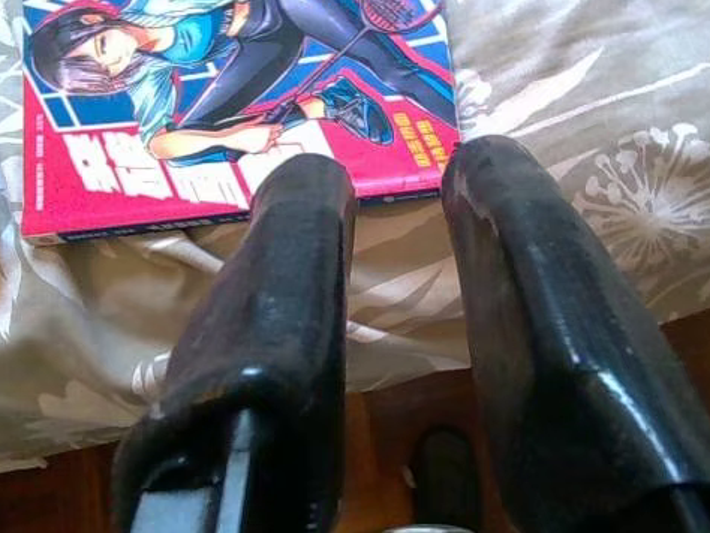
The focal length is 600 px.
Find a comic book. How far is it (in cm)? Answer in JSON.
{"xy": [195, 60], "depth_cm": 27.0}
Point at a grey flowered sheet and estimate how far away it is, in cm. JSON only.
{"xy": [658, 23], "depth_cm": 27.5}
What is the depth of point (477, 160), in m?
0.089
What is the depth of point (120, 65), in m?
0.271
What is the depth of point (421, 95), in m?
0.263
